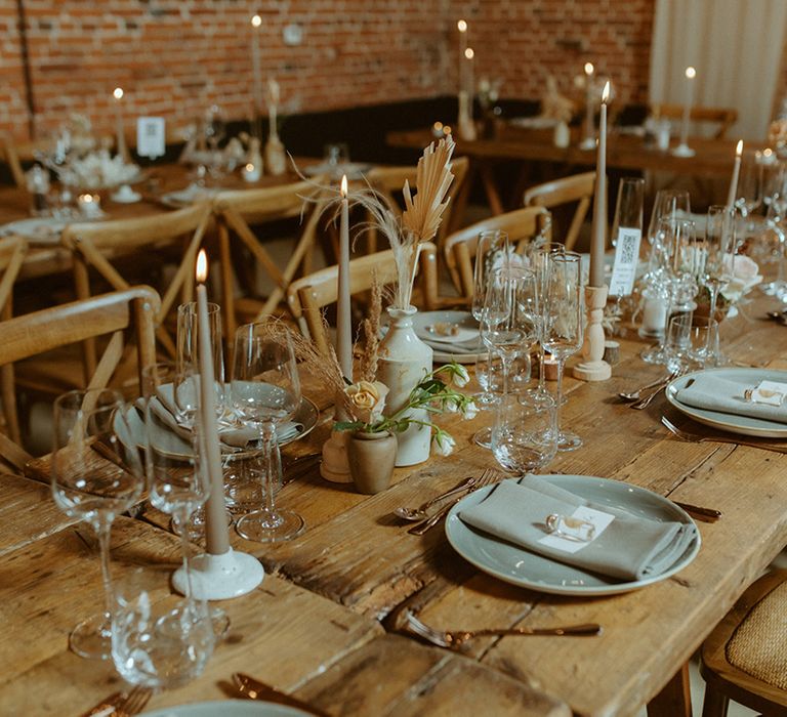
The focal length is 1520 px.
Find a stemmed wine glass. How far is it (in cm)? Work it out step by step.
Pixel: (94, 484)
Opposite edges: (92, 390), (100, 659)
Span in the image = sqrt((100 - 92)^2 + (659 - 390)^2) = 269 px
Actual span ≈ 25.1 cm
Distance = focal length * actual span / span in the image = 1520 * 25.1 / 269 = 141.8 cm
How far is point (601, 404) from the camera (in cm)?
195.8
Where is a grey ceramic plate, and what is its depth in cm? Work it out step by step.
Pixel: (552, 570)
Opposite edges: (456, 551), (698, 533)
Span in the image = sqrt((698 - 456)^2 + (551 - 533)^2) = 243 px
Actual span ≈ 24.2 cm
Distance = focal length * actual span / span in the image = 1520 * 24.2 / 243 = 151.4 cm
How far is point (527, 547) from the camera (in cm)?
152.5
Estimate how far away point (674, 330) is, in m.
2.104
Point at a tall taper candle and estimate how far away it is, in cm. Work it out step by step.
Pixel: (209, 421)
Opposite edges: (201, 251), (217, 554)
Span in the image = sqrt((217 - 201)^2 + (554 - 251)^2) = 303 px
Actual span ≈ 28.2 cm
Distance = focal length * actual span / span in the image = 1520 * 28.2 / 303 = 141.5 cm
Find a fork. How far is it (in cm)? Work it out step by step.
Pixel: (495, 632)
Opposite edges: (413, 632), (599, 632)
Span in the image = 599 - 413 = 186 px
Actual span ≈ 17.1 cm
Distance = focal length * actual span / span in the image = 1520 * 17.1 / 186 = 139.7 cm
